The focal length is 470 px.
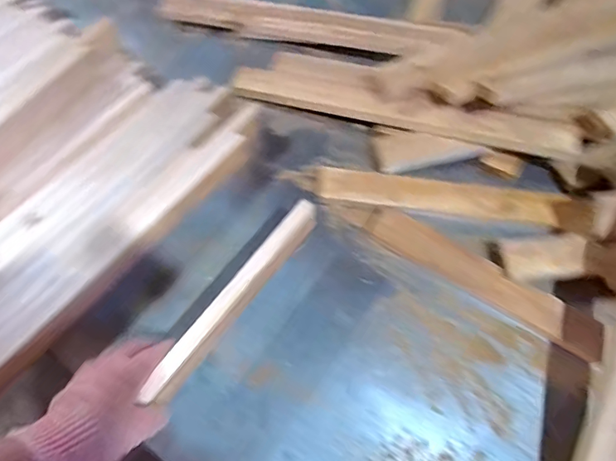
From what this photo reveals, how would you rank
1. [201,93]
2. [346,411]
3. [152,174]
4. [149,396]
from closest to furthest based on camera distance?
[149,396] < [346,411] < [152,174] < [201,93]

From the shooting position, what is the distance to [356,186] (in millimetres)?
668

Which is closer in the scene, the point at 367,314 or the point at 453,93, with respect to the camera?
the point at 367,314

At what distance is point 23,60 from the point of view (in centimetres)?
71.8

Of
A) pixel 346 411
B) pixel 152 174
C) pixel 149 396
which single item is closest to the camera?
pixel 149 396

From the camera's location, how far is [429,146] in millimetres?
701

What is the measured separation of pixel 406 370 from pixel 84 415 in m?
0.367

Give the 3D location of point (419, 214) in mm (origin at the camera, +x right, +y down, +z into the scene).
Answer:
(155, -22, 661)

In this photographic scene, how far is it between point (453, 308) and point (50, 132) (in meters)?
0.597

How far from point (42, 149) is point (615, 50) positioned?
844mm

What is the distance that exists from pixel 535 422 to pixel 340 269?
298mm

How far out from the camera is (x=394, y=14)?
826mm

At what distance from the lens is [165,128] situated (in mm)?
674

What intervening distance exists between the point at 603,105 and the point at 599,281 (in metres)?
0.249

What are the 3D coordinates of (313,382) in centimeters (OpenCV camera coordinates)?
(0.7, 19.2, 58.9)

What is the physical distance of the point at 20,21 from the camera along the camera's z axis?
761mm

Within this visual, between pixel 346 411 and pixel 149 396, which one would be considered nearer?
pixel 149 396

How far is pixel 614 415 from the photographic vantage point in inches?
19.76

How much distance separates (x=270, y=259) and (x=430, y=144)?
0.318 metres

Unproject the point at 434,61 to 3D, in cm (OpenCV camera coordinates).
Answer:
(18.8, -25.1, 70.5)

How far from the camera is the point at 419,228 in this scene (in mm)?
656

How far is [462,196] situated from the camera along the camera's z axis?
2.235ft

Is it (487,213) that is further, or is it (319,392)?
(487,213)
